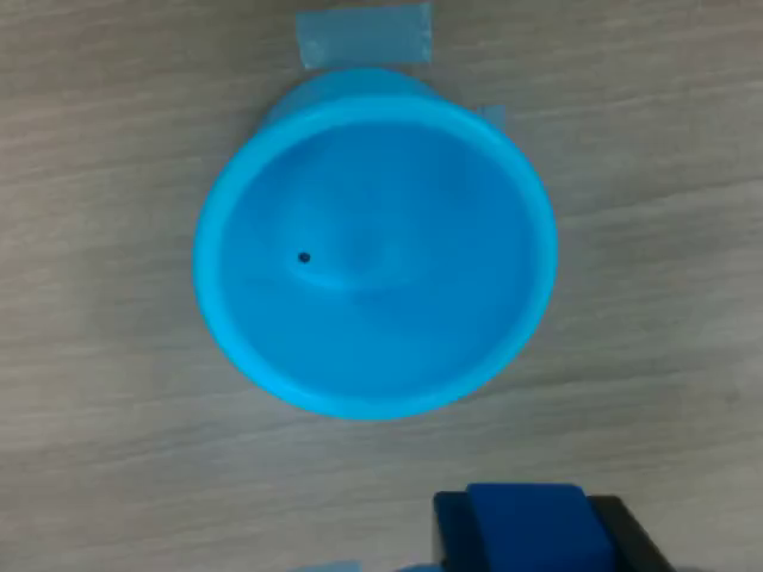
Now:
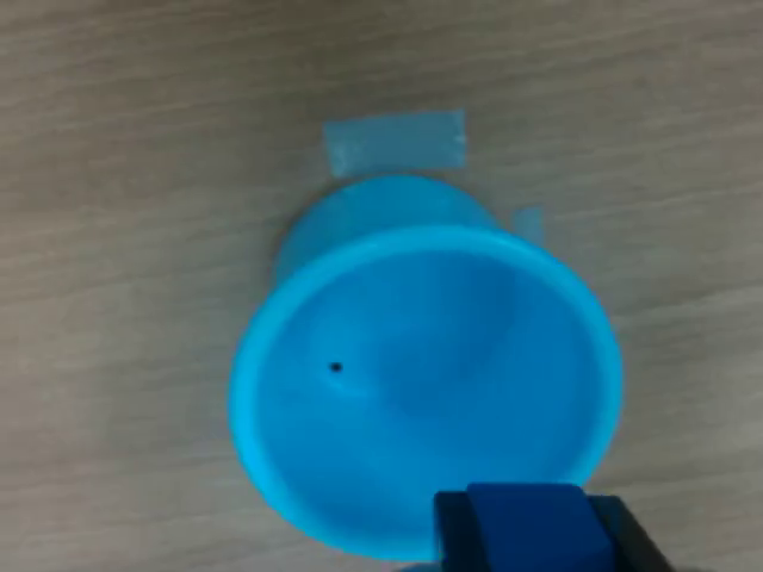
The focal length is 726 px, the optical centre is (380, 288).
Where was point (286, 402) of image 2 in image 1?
[256, 279]
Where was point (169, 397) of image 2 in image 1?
[150, 281]
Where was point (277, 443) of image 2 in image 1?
[244, 308]
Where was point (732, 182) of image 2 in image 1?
[685, 86]
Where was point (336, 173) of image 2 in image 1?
[307, 64]
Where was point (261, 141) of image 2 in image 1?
[235, 30]
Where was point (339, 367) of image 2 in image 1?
[306, 258]
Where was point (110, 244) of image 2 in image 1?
[92, 129]
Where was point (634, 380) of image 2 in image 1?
[588, 279]
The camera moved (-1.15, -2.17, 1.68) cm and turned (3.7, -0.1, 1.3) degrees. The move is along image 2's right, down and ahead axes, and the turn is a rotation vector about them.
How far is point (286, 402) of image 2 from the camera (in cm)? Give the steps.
In image 1: (256, 279)
Lens distortion: small
Corrected for the turn = (256, 279) rotated by (-3.7, 0.1, -1.3) degrees = (257, 329)
Shift in y = 329 - 402 = -73 px
Pixels from centre = 329 - 288 = 41 px
Depth = (focal length * move down - pixels from centre * move ahead) / shift = (726 * (-2.17) - 41 * 1.68) / (-73) = (-1575.42 - 68.88) / (-73) = -1644.3 / (-73) = 22.5 cm
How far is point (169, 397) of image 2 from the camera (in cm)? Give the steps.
In image 1: (150, 281)
Lens distortion: small
Corrected for the turn = (150, 281) rotated by (-3.7, 0.1, -1.3) degrees = (151, 333)
Shift in y = 333 - 397 = -64 px
Pixels from centre = 333 - 288 = 45 px
Depth = (focal length * move down - pixels from centre * move ahead) / shift = (726 * (-2.17) - 45 * 1.68) / (-64) = (-1575.42 - 75.6) / (-64) = -1651.02 / (-64) = 25.8 cm
